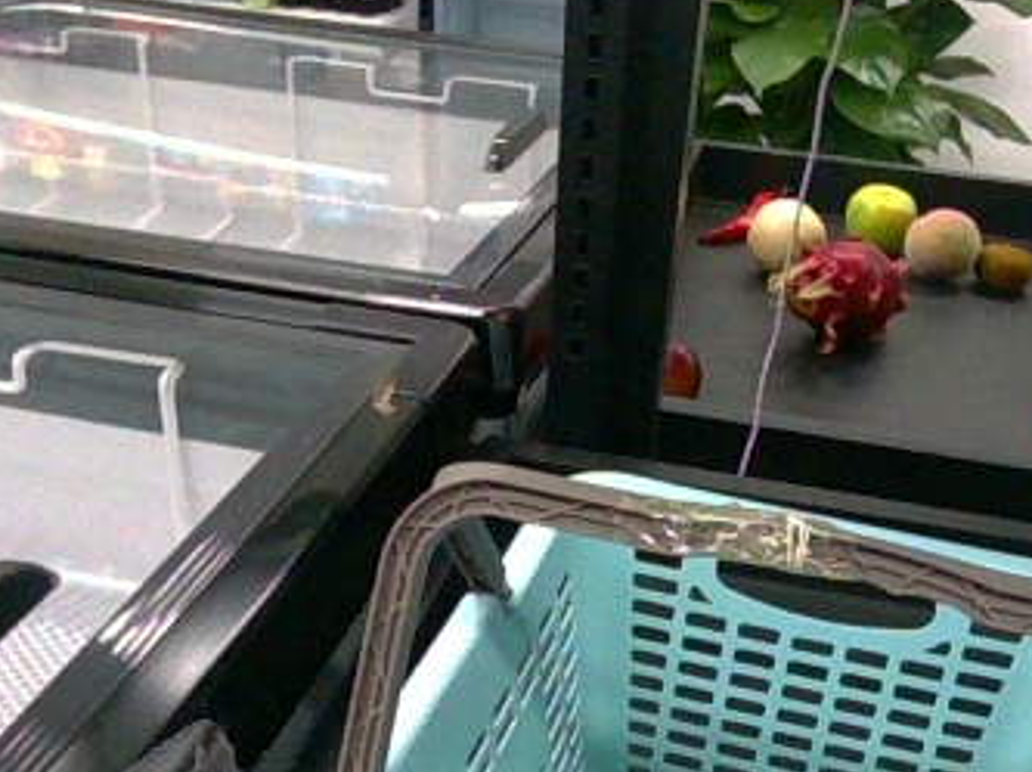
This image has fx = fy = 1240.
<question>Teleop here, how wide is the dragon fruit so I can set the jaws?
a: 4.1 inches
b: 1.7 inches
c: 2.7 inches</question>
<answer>a</answer>
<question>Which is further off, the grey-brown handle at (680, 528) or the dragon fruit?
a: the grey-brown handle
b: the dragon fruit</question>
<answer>b</answer>
